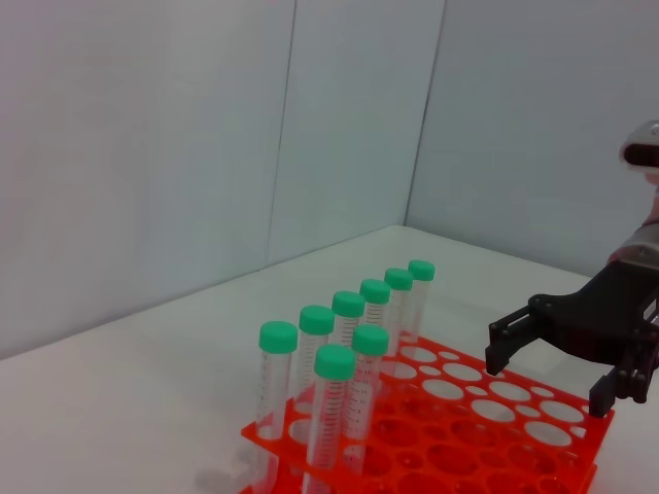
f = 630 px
**What would you say the width of the green cap at (335, 359) is, in centimetres?**
In reality, the green cap at (335, 359) is 2cm wide.

**Need depth of the green cap at (335, 359) from the camera. [centimetres]**
Seen from the camera, the green cap at (335, 359) lies at a depth of 33cm.

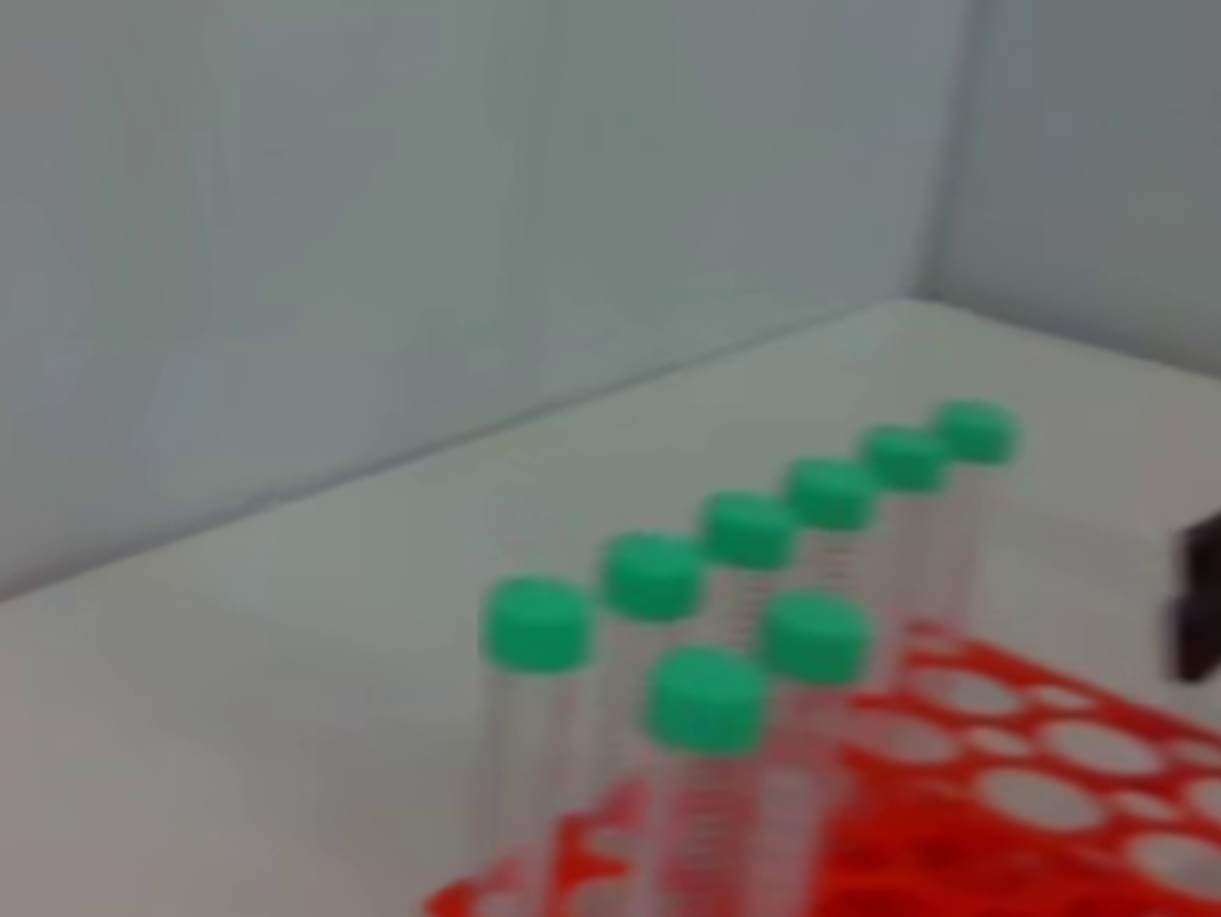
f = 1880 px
**Need depth of the green cap at (708, 692) from the camera. [centimetres]**
Seen from the camera, the green cap at (708, 692) lies at a depth of 33cm.

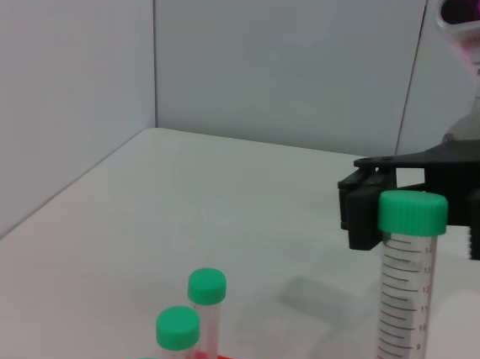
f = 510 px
**Need depth of the green cap at (178, 324) from the camera. [centimetres]**
Seen from the camera, the green cap at (178, 324) lies at a depth of 24cm.

